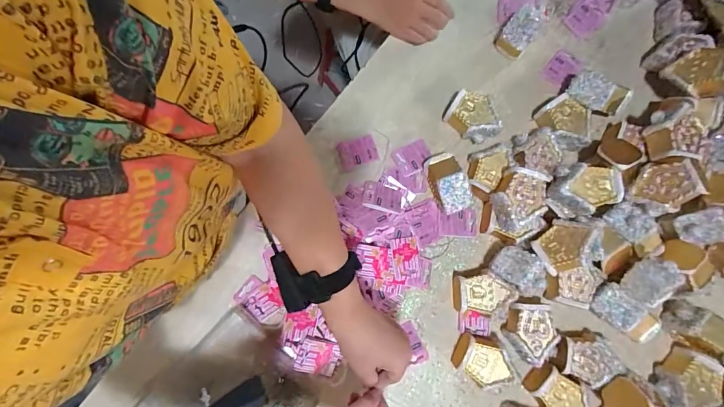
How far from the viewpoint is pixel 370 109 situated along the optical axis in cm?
62.9

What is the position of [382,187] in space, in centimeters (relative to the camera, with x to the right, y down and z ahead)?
(3.1, -2.4, 58.9)

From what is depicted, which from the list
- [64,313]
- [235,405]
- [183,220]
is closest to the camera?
[64,313]

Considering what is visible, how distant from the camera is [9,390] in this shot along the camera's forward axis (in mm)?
234

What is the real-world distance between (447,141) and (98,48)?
505mm

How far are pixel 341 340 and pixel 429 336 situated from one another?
206 mm

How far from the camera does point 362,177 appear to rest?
0.604m

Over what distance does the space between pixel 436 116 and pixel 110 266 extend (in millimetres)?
510

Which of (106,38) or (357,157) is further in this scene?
(357,157)

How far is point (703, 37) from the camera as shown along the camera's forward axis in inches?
23.40

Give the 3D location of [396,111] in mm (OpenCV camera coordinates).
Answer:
(56, -150, 633)

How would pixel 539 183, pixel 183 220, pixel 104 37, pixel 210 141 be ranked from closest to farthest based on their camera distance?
pixel 104 37 → pixel 210 141 → pixel 183 220 → pixel 539 183

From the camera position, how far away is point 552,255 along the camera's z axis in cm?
51.5

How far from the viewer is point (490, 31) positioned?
0.660 meters

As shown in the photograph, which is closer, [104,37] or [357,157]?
[104,37]

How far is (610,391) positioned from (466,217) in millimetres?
295

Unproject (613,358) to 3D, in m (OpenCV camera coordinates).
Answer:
(0.340, 0.209, 0.523)

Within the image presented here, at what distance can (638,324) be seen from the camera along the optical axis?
0.513 meters

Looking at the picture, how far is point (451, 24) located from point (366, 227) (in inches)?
15.13

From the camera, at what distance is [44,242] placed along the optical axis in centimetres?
21.5

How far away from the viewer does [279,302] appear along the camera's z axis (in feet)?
1.849

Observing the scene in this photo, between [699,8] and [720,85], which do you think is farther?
[699,8]
